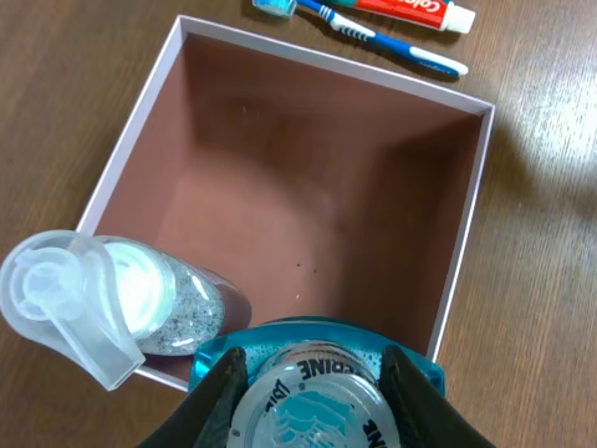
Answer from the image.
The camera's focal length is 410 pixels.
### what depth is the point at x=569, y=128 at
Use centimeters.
About 30.9 cm from the camera.

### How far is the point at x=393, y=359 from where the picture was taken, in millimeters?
I'd estimate 84 mm.

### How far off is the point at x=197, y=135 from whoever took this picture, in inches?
It's roughly 12.2 in from the lens.

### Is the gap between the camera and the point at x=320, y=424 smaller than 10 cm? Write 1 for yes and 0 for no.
1

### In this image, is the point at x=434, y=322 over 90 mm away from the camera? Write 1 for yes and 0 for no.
1

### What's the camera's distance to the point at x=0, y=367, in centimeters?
29.1 cm or so.

